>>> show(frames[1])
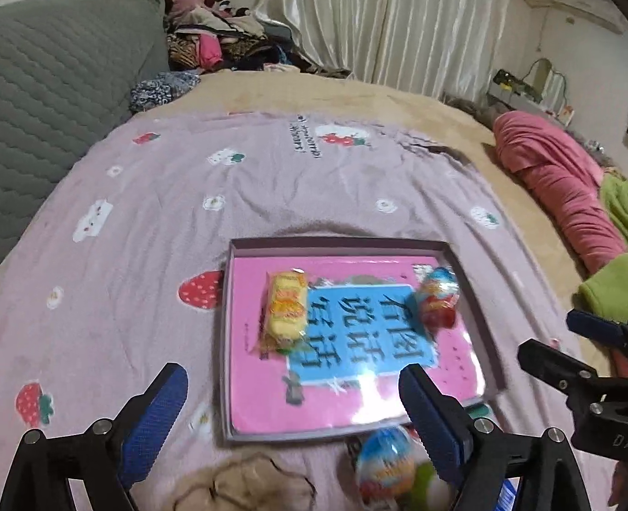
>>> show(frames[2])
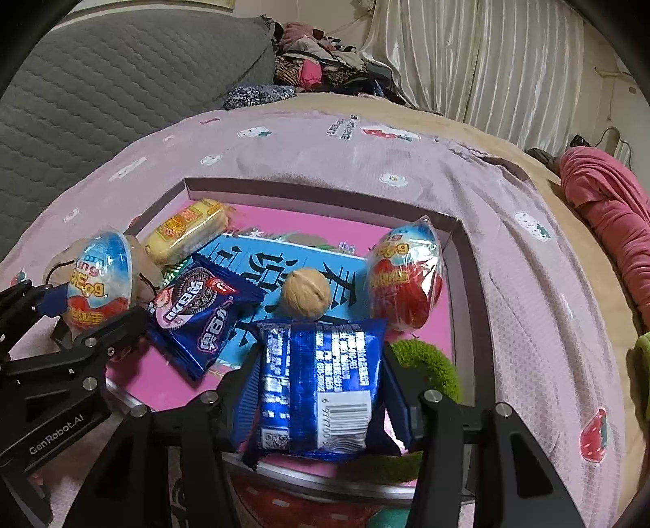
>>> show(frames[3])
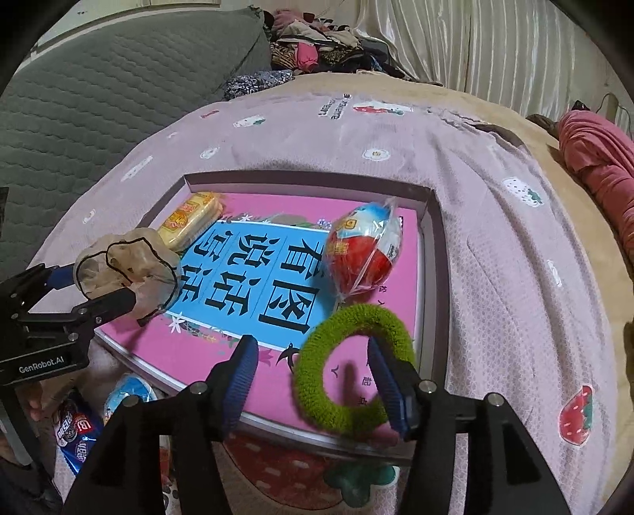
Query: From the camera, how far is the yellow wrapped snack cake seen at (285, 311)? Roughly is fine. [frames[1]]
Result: 28 centimetres
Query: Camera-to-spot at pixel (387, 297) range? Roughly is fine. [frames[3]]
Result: 17 centimetres
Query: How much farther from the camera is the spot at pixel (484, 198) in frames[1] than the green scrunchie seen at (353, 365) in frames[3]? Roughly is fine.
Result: 41 centimetres
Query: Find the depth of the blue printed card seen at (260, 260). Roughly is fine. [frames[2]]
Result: 20 centimetres
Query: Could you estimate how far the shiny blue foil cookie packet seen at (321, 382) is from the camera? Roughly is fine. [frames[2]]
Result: 10 centimetres
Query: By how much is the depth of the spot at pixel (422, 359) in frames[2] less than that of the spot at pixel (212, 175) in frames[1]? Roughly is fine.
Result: 33 centimetres
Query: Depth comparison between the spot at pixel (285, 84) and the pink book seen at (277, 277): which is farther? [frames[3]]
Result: The spot at pixel (285, 84)
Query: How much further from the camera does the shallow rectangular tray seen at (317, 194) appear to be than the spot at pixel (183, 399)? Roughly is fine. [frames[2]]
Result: 11 centimetres
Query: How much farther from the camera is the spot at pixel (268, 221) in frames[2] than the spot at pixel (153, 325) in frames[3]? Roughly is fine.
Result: 5 centimetres
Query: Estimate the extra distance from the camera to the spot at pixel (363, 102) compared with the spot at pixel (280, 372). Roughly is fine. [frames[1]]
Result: 70 centimetres
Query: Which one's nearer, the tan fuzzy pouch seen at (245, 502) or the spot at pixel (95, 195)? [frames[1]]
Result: The tan fuzzy pouch seen at (245, 502)
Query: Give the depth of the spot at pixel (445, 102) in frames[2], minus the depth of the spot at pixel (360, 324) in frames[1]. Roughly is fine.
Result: 130 centimetres
